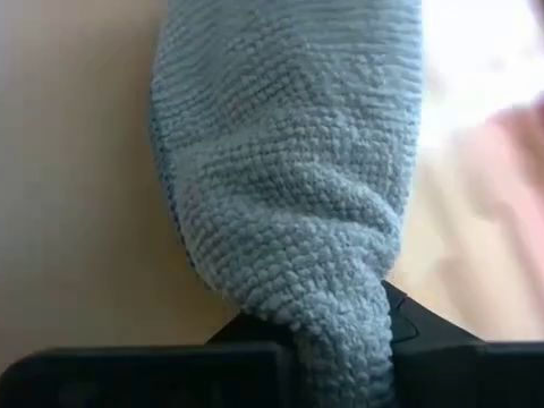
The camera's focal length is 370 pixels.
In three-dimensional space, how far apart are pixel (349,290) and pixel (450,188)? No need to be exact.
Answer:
~6 in
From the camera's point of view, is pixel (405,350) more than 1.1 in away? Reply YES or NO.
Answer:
YES
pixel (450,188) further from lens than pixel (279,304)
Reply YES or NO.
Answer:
YES
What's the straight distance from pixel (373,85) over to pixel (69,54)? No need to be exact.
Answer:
~3 in
